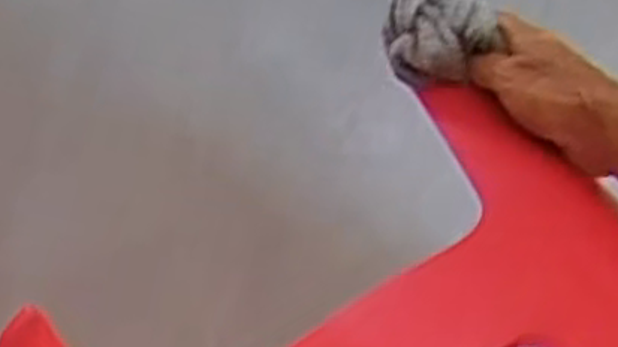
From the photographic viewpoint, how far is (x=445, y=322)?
0.510 meters

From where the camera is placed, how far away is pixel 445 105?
64.0 cm

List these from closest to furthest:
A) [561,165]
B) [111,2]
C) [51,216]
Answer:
1. [561,165]
2. [51,216]
3. [111,2]

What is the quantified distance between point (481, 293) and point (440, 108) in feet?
0.495

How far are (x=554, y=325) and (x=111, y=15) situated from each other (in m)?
0.858

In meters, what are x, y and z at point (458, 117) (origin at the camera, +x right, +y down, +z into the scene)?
(0.081, -0.030, 0.624)

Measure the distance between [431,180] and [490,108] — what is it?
0.404 m

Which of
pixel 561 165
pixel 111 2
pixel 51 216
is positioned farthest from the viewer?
pixel 111 2

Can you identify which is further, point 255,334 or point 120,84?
point 120,84

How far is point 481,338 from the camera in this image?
0.499 metres

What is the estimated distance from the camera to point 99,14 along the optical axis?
1.261 m

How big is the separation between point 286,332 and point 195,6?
384 millimetres

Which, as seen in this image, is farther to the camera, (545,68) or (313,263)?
(313,263)

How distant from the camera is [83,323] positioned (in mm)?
1030

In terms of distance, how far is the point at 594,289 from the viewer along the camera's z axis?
50.9 cm

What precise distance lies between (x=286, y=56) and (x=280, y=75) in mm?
24

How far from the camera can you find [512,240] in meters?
0.538

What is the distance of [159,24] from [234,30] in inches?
3.14

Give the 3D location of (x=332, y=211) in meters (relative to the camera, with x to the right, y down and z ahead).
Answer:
(0.021, 0.034, 1.015)

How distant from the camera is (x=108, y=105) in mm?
1258

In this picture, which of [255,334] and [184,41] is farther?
[184,41]

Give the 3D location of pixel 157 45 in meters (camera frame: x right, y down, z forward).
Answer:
(-0.164, -0.139, 1.264)

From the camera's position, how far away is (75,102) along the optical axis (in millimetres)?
1268
